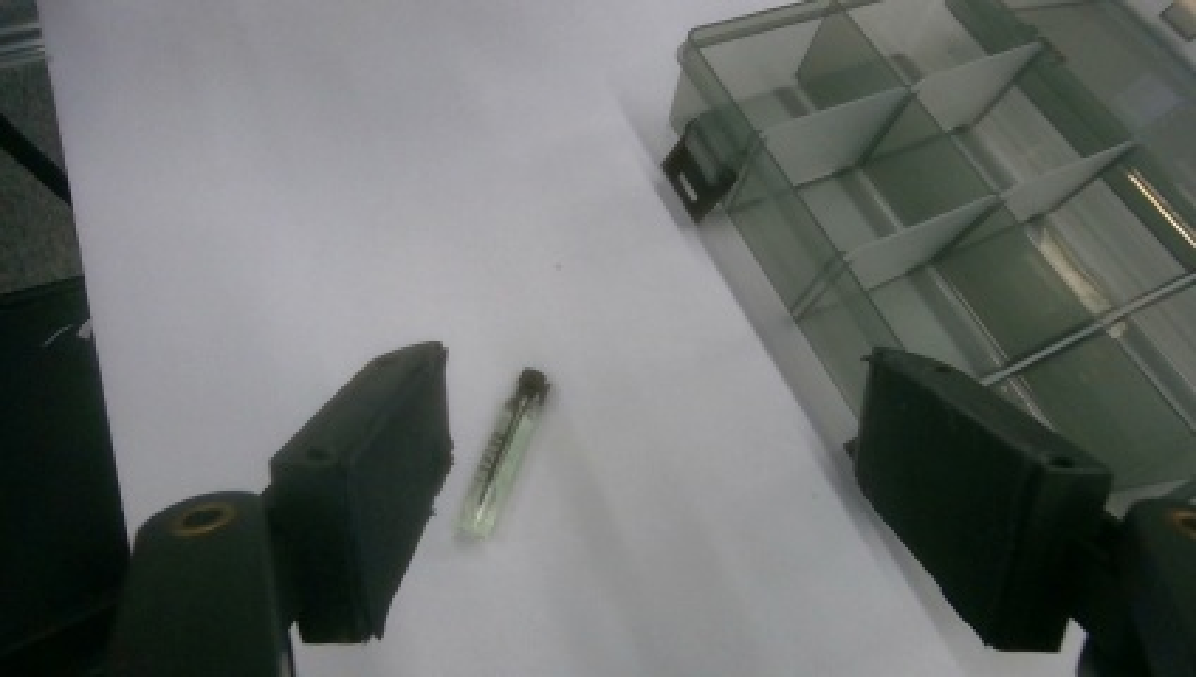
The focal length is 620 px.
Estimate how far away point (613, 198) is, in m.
0.227
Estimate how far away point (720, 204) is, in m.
0.229
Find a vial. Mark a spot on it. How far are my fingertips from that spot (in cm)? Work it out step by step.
Where the fingertips would meet: pixel (645, 374), depth ≈ 11.2 cm
Vial: pixel (503, 452), depth ≈ 18.3 cm
Forward = object depth − fingertip depth = 18.3 − 11.2 = 7.1 cm
Right of the fingertips ≈ -3.7 cm
Down from the fingertips ≈ 2.8 cm
Total distance = √(forward² + right² + down²) = √(7.1² + (-3.7)² + 2.8²) = 8.5 cm
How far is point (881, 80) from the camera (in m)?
0.218
